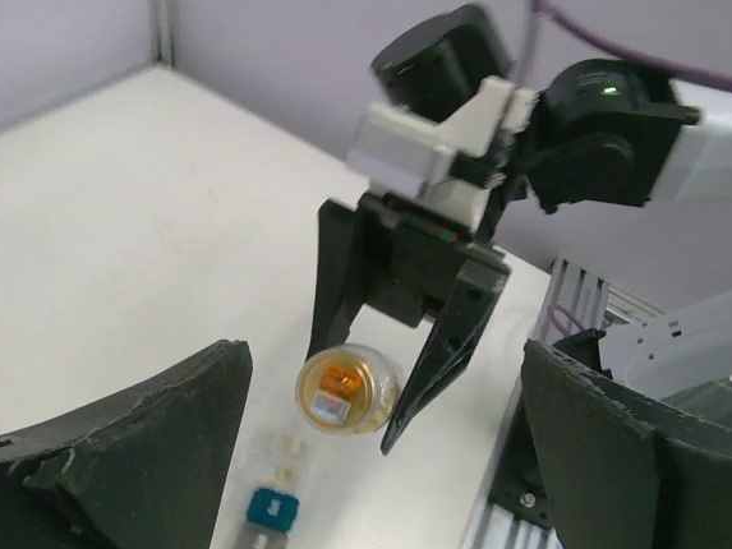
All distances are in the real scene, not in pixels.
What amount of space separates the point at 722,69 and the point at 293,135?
0.590 metres

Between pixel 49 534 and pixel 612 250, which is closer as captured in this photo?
pixel 49 534

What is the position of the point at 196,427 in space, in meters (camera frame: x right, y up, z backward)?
(-0.037, -0.033, -0.109)

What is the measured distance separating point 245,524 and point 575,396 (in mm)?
371

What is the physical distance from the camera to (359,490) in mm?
457

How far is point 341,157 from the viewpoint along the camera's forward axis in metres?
0.820

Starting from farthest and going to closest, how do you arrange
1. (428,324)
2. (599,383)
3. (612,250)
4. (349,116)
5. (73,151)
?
(349,116) → (612,250) → (73,151) → (428,324) → (599,383)

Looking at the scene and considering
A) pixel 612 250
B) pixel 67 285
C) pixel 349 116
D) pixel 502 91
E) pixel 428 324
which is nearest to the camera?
pixel 502 91

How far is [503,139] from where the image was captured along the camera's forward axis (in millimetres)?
198

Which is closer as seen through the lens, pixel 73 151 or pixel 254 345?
pixel 254 345

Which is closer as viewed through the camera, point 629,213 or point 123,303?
point 123,303

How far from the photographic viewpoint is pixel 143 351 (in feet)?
1.621

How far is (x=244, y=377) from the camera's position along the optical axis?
0.478 feet

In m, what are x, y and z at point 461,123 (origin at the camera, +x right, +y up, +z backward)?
(0.037, 0.059, -0.195)

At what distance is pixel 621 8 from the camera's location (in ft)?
1.763

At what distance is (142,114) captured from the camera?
2.375 feet

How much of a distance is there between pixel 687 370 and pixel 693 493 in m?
0.387

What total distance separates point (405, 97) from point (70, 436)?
0.246 metres

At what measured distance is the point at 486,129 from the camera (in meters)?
0.190

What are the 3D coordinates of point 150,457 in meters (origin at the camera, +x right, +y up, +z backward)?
(-0.038, -0.033, -0.089)

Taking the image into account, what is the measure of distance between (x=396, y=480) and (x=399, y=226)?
1.023ft

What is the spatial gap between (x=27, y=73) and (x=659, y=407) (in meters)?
0.804

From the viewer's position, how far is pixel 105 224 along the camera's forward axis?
22.93 inches
